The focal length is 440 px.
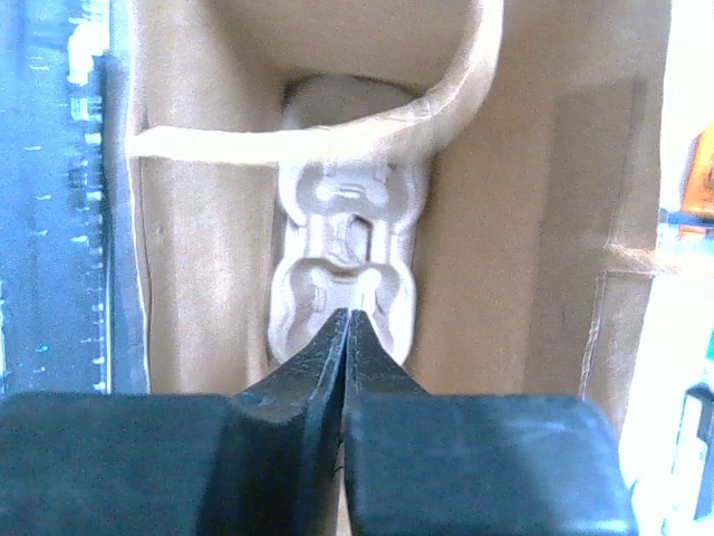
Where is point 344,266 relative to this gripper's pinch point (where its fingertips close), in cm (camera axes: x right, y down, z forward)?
(-0.9, -1.8, 15.3)

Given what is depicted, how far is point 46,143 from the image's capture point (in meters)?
0.285

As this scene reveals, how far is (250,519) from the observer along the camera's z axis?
42 millimetres

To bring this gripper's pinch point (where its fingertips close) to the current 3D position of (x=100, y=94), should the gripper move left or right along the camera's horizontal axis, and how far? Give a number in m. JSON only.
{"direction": "left", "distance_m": 0.172}

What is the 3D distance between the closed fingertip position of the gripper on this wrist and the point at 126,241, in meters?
0.243

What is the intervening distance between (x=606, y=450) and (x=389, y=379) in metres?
0.059

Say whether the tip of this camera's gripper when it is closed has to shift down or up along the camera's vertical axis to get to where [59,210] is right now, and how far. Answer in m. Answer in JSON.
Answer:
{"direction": "up", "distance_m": 0.056}

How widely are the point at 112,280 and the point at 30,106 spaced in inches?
4.86

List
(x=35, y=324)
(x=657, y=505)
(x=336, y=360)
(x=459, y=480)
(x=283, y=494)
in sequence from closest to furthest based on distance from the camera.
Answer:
(x=459, y=480), (x=283, y=494), (x=336, y=360), (x=35, y=324), (x=657, y=505)

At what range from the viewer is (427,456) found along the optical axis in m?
0.031

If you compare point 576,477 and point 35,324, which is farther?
point 35,324

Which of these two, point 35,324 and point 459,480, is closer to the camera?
point 459,480

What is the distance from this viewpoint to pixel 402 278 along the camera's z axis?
0.307 meters

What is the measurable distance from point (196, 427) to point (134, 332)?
13.53 inches

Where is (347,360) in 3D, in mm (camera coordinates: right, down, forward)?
(-4, 22, 102)

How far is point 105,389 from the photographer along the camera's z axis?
331mm

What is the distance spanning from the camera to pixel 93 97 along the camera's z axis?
0.950ft

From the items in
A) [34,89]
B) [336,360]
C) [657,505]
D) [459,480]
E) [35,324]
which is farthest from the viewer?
[657,505]

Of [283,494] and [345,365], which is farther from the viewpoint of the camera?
[345,365]

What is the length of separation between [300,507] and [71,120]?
319mm

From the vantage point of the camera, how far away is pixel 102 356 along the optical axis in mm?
326

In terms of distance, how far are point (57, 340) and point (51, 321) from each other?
1.5cm

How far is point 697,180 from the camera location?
1.489ft

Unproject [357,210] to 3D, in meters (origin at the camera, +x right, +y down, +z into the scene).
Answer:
(-0.005, -0.037, 0.297)

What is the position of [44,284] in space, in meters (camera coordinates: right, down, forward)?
(-0.223, 0.013, 0.301)

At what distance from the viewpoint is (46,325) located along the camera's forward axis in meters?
0.307
